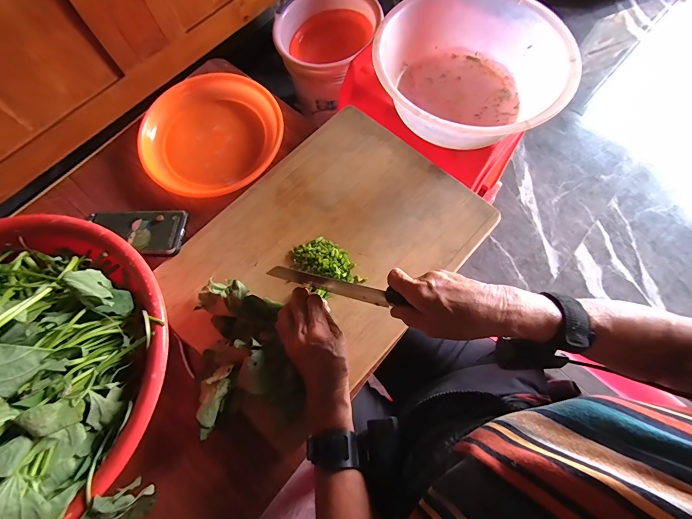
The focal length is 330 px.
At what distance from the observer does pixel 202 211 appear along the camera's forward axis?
52.4cm

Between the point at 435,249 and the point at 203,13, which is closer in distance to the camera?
the point at 435,249

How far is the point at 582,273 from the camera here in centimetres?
98.6

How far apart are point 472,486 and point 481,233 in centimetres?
32.4

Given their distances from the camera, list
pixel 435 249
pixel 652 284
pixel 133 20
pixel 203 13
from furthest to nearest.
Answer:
pixel 652 284 > pixel 203 13 > pixel 133 20 > pixel 435 249

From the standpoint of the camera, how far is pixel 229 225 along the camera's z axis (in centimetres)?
48.9

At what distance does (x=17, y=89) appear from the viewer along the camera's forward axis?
63.3 cm

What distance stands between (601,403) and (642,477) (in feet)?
0.212

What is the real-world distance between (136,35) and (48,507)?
2.839 ft

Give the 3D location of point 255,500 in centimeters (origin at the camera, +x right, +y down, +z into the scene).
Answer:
(-10.8, 28.6, 39.0)

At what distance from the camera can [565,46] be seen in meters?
0.480

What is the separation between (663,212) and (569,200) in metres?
0.312

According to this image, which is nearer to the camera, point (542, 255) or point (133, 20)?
point (133, 20)

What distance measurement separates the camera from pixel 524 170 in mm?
1137

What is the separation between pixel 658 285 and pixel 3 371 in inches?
56.27

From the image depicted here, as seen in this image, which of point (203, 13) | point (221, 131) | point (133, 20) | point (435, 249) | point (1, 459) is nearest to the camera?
point (1, 459)

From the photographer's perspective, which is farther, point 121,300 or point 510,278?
point 510,278

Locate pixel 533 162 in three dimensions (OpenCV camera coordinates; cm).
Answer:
(66.1, -34.2, 115.6)

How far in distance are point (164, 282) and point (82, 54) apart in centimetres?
58.1

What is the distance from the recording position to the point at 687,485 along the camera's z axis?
174 mm

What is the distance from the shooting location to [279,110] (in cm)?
55.5

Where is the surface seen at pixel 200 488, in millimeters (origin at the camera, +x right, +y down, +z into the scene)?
(-172, 272, 390)

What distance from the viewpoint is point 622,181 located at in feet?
3.721
